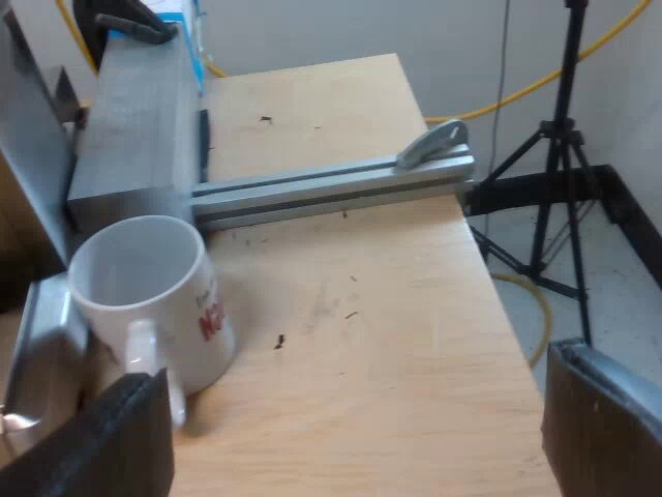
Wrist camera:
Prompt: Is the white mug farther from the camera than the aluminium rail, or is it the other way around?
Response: the aluminium rail

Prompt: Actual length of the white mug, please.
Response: 4.8 inches

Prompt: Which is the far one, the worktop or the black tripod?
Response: the black tripod

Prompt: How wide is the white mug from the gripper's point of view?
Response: 3.0 inches

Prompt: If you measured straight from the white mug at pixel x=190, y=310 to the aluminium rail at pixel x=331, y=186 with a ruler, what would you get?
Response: 7.4 inches

